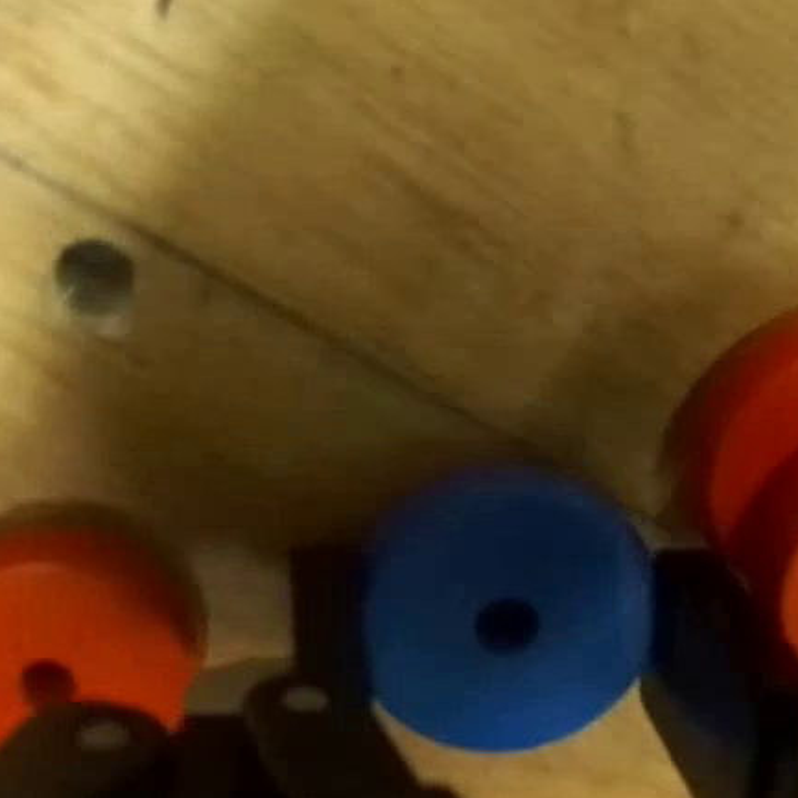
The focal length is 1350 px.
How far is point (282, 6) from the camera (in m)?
0.138
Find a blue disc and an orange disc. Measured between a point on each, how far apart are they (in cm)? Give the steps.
Blue disc: pixel (507, 564), depth ≈ 15.1 cm
Orange disc: pixel (58, 614), depth ≈ 15.8 cm
Offset across the image ≈ 5.2 cm
Depth offset = 15.8 − 15.1 = 0.7 cm
Distance = √(offset across the image² + depth offset²) = √(5.2² + 0.7²) = 5.2 cm
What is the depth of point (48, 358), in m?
0.155
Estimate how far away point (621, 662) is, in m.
0.156
